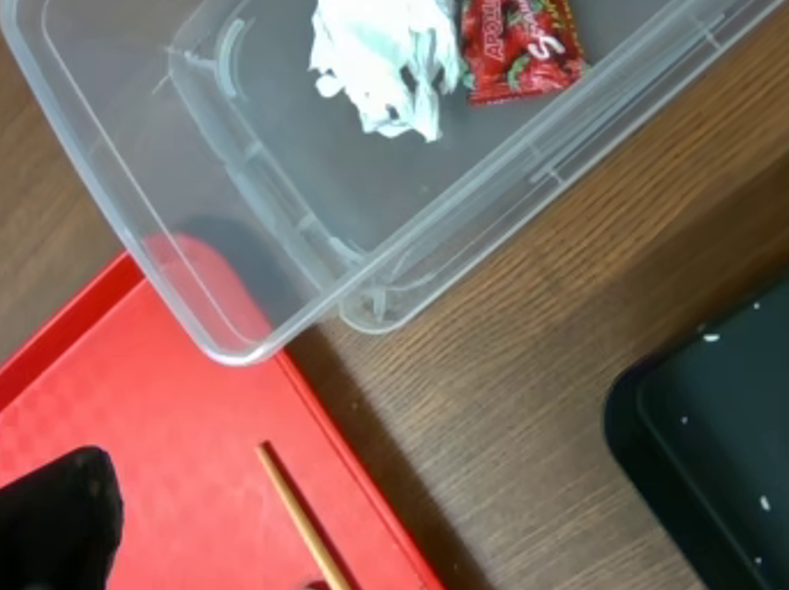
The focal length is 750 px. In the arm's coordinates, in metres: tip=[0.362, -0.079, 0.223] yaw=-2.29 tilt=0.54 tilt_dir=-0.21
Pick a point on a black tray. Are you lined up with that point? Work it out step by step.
Black tray: pixel (711, 420)
Going straight down, the gripper lands at: (633, 312)
Gap right in the picture ≈ 0.031 m
Gap up in the picture ≈ -0.043 m
Picture right, in the arm's axes = (cos(yaw), sin(yaw)) = (cos(-2.29), sin(-2.29)) = (-0.659, -0.752)
Picture up, in the arm's axes = (-sin(yaw), cos(yaw)) = (0.752, -0.659)
Move = gap right × picture right + gap up × picture up = 0.031 × (-0.659, -0.752) + (-0.043) × (0.752, -0.659) = (-0.053, 0.005) m
Target = tip + move = (0.362, -0.079) + (-0.053, 0.005) = (0.309, -0.074) m
Distance to move = √((-0.053)² + 0.005²) = 0.053 m
Lined up (within 0.02 m)? 0.053 ≥ 0.02, so no
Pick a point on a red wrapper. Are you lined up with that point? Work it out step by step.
Red wrapper: pixel (522, 49)
Going straight down, the gripper lands at: (633, 312)
Gap right in the picture ≈ -0.043 m
Gap up in the picture ≈ 0.110 m
Picture right, in the arm's axes = (cos(yaw), sin(yaw)) = (cos(-2.29), sin(-2.29)) = (-0.659, -0.752)
Picture up, in the arm's axes = (-sin(yaw), cos(yaw)) = (0.752, -0.659)
Move = gap right × picture right + gap up × picture up = -0.043 × (-0.659, -0.752) + 0.110 × (0.752, -0.659) = (0.111, -0.040) m
Target = tip + move = (0.362, -0.079) + (0.111, -0.040) = (0.473, -0.119) m
Distance to move = √(0.111² + (-0.040)²) = 0.118 m
Lined up (within 0.02 m)? 0.118 ≥ 0.02, so no
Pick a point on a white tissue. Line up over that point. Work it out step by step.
White tissue: pixel (384, 14)
Going straight down, the gripper lands at: (633, 312)
Gap right in the picture ≈ -0.101 m
Gap up in the picture ≈ 0.126 m
Picture right, in the arm's axes = (cos(yaw), sin(yaw)) = (cos(-2.29), sin(-2.29)) = (-0.659, -0.752)
Picture up, in the arm's axes = (-sin(yaw), cos(yaw)) = (0.752, -0.659)
Move = gap right × picture right + gap up × picture up = -0.101 × (-0.659, -0.752) + 0.126 × (0.752, -0.659) = (0.161, -0.007) m
Target = tip + move = (0.362, -0.079) + (0.161, -0.007) = (0.523, -0.086) m
Distance to move = √(0.161² + (-0.007)²) = 0.161 m
Already lined up (within 0.02 m)? 0.161 ≥ 0.02, so no
